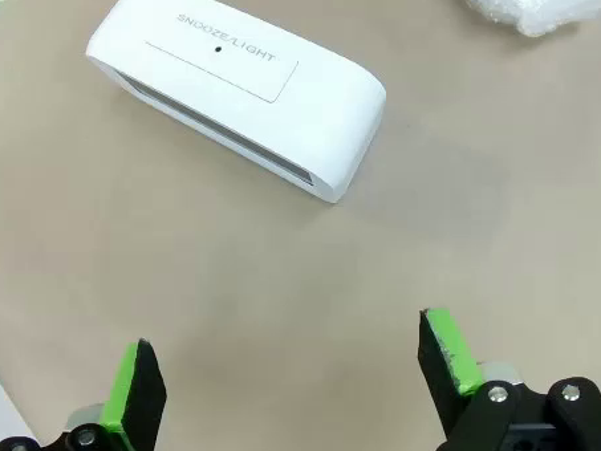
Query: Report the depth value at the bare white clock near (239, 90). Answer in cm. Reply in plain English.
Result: In this image, the depth of the bare white clock near (239, 90) is roughly 18 centimetres.
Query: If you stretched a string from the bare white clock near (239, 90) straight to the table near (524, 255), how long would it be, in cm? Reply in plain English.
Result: Measured in 3D, the distance from the bare white clock near (239, 90) to the table near (524, 255) is 17 centimetres.
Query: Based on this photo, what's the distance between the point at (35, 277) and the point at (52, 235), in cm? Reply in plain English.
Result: The distance from the point at (35, 277) to the point at (52, 235) is 3 centimetres.
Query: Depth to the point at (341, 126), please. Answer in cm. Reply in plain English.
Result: Relative to the camera, the point at (341, 126) sits at a depth of 18 centimetres.
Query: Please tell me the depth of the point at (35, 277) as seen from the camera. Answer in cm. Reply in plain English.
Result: The distance from the camera to the point at (35, 277) is 26 centimetres.
